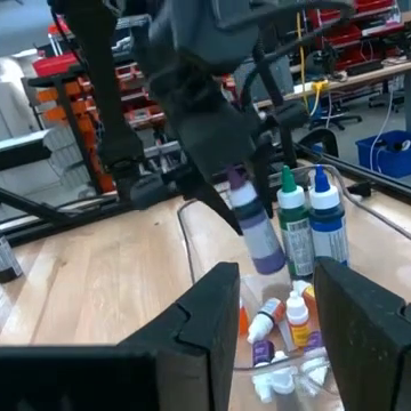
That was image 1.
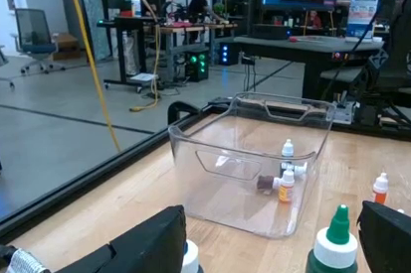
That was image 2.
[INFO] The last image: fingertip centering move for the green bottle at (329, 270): Right: 48 mm, down: 88 mm.
